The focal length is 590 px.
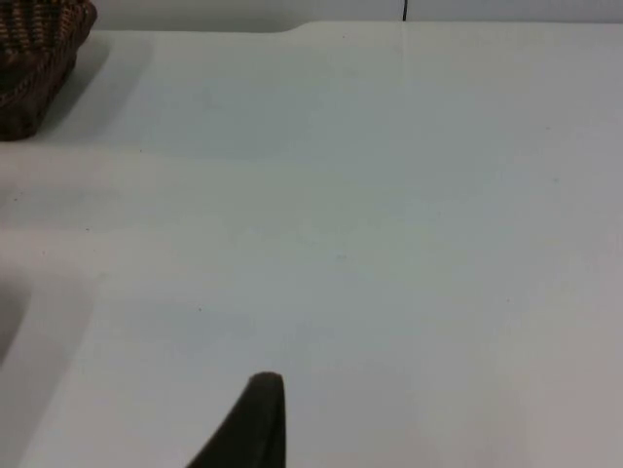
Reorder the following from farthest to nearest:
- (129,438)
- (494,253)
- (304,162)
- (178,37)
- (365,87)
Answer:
1. (178,37)
2. (365,87)
3. (304,162)
4. (494,253)
5. (129,438)

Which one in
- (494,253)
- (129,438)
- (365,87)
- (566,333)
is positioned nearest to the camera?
(129,438)

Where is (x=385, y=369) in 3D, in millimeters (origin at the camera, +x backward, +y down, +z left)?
(-425, 84, -54)

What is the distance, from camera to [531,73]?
656 millimetres

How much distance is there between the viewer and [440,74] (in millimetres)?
658

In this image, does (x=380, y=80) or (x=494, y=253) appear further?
(x=380, y=80)

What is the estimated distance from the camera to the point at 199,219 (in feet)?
1.72

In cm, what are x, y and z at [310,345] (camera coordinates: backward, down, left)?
(-43.9, 7.0, 0.0)

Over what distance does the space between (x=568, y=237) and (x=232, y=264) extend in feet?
0.93

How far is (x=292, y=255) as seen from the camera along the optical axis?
1.623 ft

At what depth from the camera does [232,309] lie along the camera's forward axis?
0.46 metres

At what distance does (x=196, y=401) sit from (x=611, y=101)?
20.19 inches

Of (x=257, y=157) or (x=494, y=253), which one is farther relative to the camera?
(x=257, y=157)

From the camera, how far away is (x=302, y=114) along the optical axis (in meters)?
0.62

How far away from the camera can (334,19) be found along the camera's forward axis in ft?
2.41

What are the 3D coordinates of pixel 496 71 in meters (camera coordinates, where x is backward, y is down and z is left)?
(-0.660, -0.198, -0.206)

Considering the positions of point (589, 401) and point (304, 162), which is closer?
point (589, 401)

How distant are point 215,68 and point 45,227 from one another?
0.27 meters

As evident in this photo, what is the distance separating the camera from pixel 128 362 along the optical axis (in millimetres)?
433

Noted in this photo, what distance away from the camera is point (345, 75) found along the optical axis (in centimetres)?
66.1

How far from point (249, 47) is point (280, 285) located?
0.35 metres

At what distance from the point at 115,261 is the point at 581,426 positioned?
370 millimetres

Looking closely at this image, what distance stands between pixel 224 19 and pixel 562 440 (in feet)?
1.98
